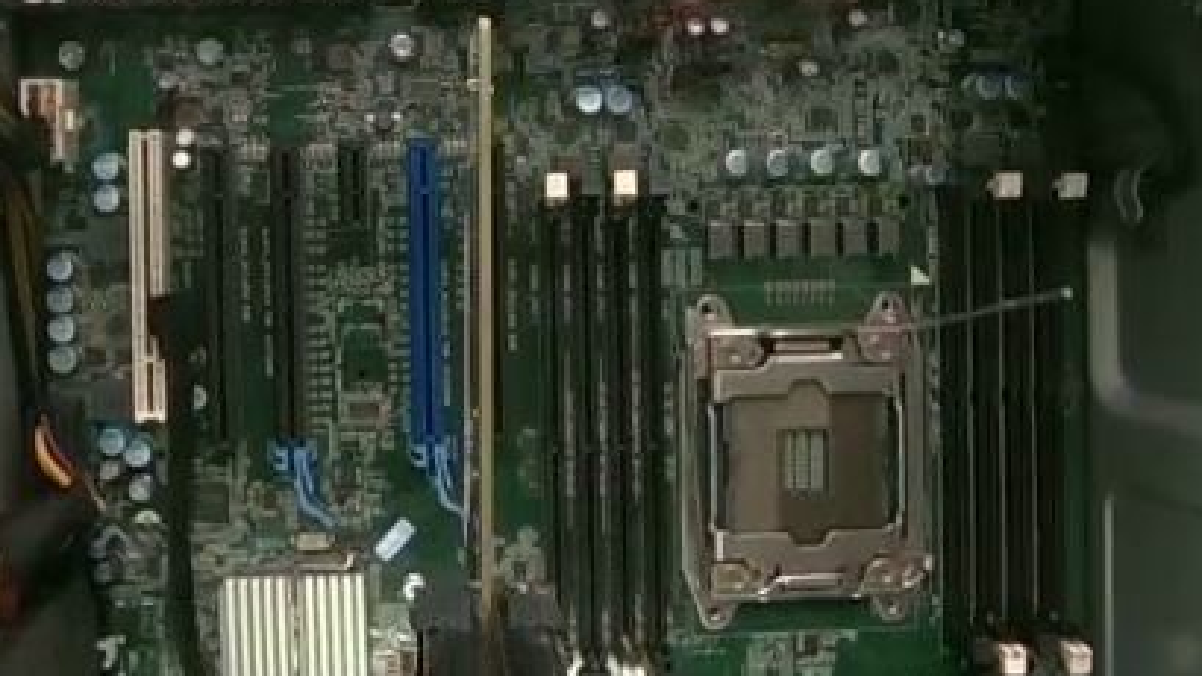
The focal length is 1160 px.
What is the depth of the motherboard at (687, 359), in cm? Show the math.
Actual span ≈ 31.7 cm
Endpoints: (53, 376), (1075, 349)
Span in pixels = sqrt((1075 - 53)^2 + (376 - 349)^2) = 1022 px
Depth = focal length * actual span / span in pixels = 1160 * 31.7 / 1022 = 36.0 cm
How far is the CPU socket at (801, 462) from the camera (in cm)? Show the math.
Actual span ≈ 8.2 cm
Endpoints: (799, 331), (805, 598)
Span in pixels = sqrt((805 - 799)^2 + (598 - 331)^2) = 267 px
Depth = focal length * actual span / span in pixels = 1160 * 8.2 / 267 = 35.6 cm
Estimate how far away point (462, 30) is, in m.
0.355
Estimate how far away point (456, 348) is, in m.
0.354
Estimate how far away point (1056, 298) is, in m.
0.358
